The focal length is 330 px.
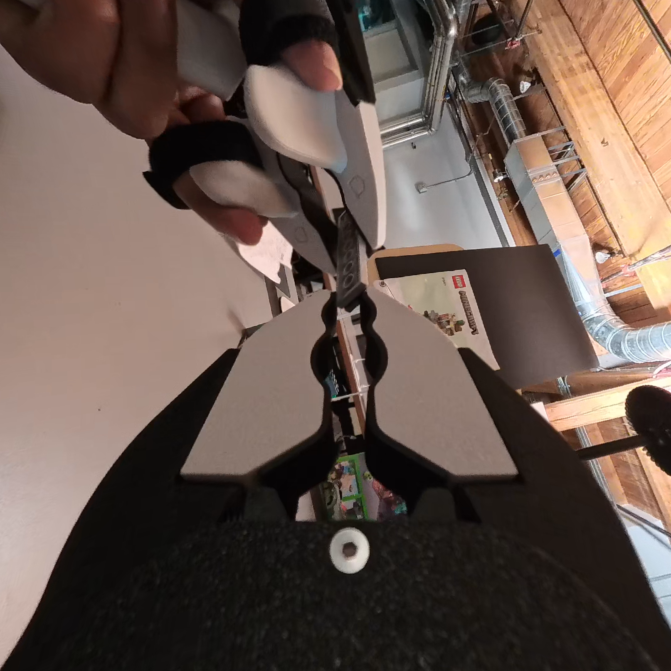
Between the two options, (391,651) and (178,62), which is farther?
(178,62)

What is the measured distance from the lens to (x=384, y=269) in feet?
1.964

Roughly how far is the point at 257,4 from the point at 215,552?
0.479 feet

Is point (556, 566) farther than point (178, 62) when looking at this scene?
No

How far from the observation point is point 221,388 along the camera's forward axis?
8.4 cm

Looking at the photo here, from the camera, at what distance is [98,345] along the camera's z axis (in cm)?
18.0

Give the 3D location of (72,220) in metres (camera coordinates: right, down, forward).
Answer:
(-0.139, -0.062, 0.182)

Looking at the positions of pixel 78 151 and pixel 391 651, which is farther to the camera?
pixel 78 151

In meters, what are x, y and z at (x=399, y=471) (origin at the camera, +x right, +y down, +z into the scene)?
(0.014, 0.028, 0.071)

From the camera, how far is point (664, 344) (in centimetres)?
212.7

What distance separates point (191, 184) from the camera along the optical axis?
0.136 meters

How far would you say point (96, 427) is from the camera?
0.168 metres

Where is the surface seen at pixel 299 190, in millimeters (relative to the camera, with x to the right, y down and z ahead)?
(-16, -69, 155)

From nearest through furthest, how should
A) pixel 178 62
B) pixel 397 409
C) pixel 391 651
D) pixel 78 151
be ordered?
pixel 391 651, pixel 397 409, pixel 178 62, pixel 78 151

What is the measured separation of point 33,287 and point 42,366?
3.6 cm

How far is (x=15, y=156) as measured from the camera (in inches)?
6.23

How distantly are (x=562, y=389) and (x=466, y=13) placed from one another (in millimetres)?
4539

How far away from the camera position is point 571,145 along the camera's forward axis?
3293 mm

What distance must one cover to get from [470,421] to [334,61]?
127 mm

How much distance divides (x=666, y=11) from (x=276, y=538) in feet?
12.965

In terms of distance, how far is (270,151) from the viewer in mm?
151

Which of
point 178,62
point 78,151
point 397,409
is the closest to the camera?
point 397,409

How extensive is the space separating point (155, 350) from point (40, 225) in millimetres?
89
